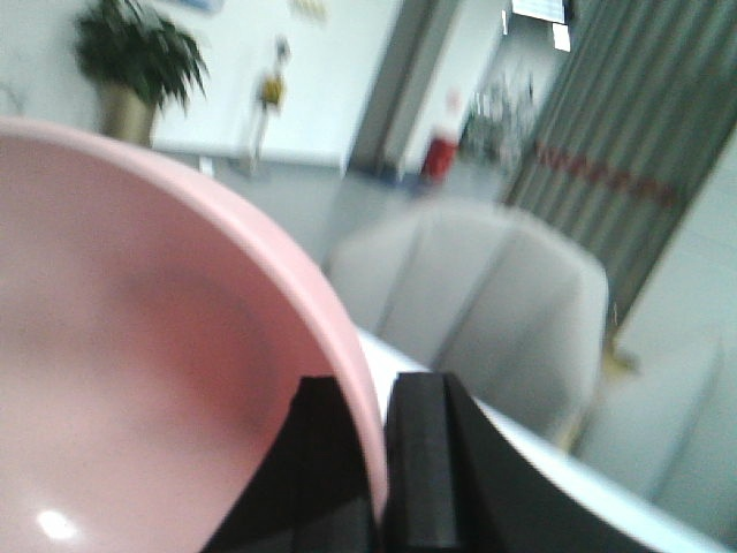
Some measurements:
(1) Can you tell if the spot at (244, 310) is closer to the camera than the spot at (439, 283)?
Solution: yes
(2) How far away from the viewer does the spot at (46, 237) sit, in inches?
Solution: 5.4 in
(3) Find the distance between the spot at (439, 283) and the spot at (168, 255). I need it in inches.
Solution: 34.8 in
